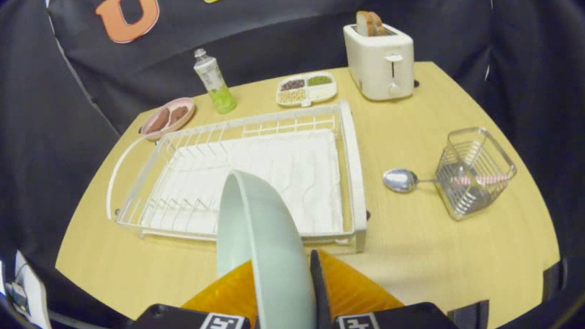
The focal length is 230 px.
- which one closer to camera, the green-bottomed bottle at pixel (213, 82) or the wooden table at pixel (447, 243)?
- I'd say the wooden table.
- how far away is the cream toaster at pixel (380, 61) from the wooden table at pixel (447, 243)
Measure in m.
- The distance is about 0.405 metres.
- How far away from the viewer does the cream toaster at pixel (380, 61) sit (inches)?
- Roughly 16.3 inches from the viewpoint.
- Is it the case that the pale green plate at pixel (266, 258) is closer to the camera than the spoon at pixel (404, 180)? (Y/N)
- Y
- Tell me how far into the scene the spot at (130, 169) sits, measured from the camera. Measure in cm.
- Maybe 55.3 centimetres.
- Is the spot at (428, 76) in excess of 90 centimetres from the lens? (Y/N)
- N
